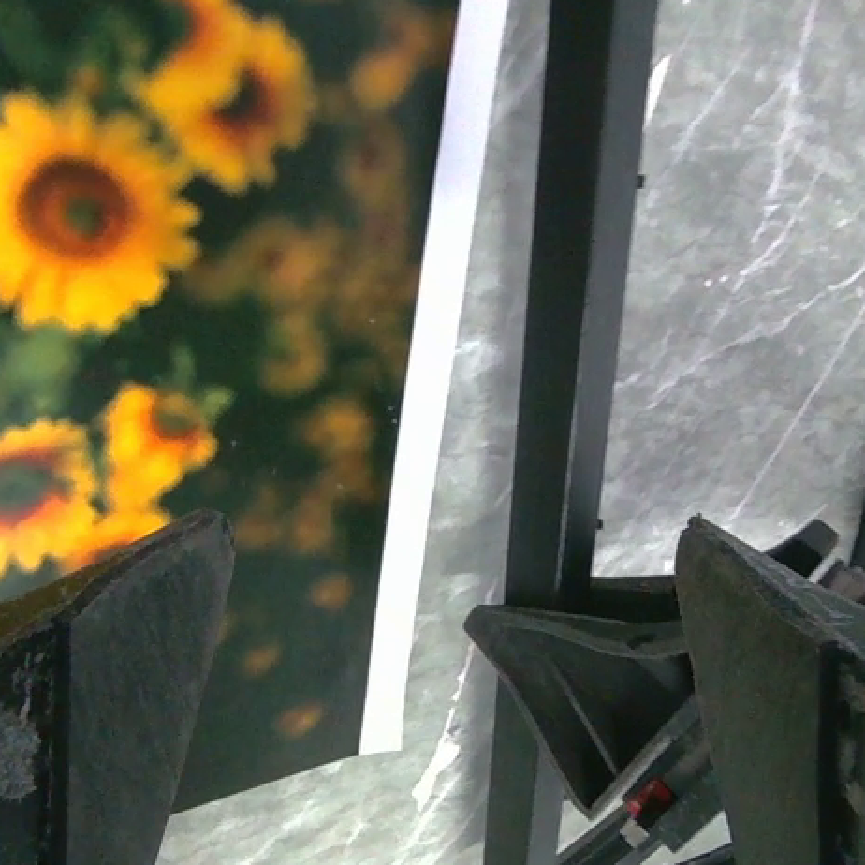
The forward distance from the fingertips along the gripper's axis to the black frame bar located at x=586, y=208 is 134mm.
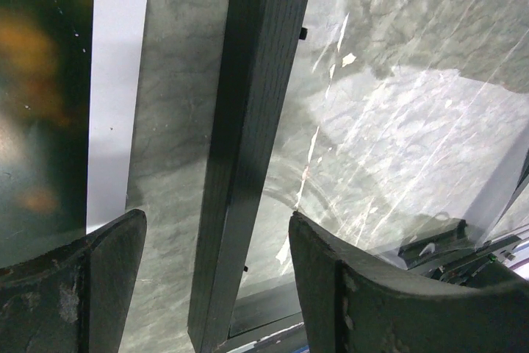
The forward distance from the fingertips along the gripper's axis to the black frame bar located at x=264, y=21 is 29mm.
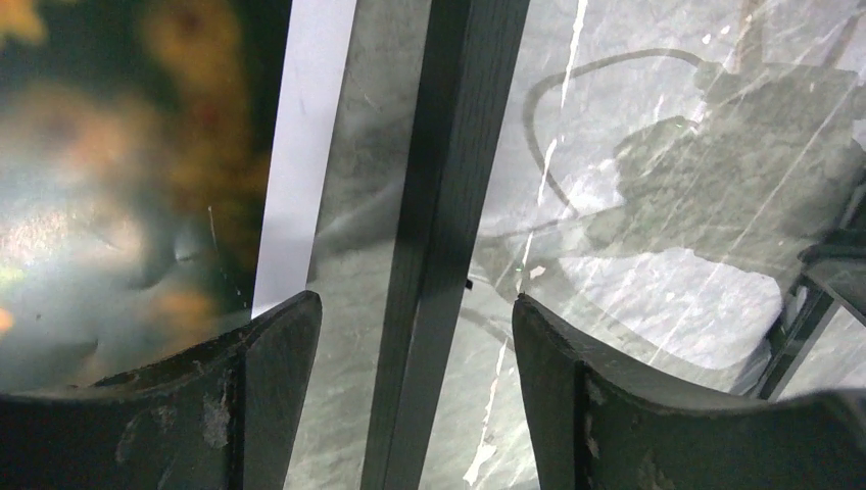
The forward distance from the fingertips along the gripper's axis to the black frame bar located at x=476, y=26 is 40mm.
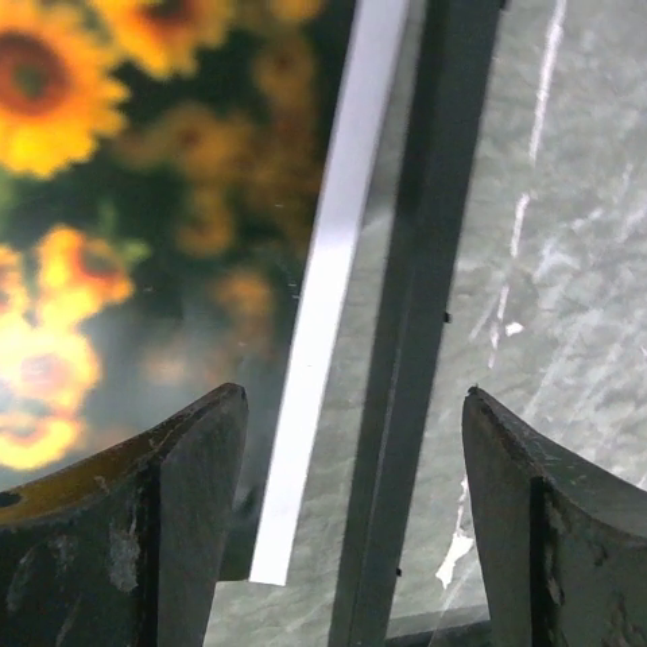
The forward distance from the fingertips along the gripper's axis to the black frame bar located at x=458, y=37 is 134mm.
